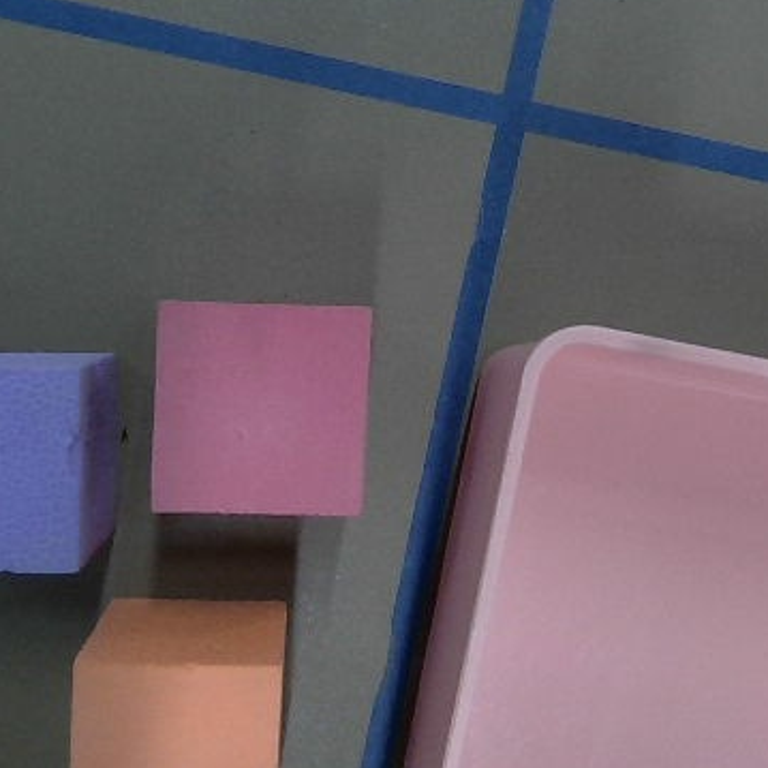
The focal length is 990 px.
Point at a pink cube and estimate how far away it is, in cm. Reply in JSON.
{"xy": [259, 403], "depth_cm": 27.6}
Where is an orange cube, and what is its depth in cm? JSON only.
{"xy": [174, 677], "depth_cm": 28.0}
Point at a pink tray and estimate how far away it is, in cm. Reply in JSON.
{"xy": [734, 634], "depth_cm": 34.4}
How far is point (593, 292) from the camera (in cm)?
33.9
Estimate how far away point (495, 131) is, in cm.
33.4
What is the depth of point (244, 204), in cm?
33.1
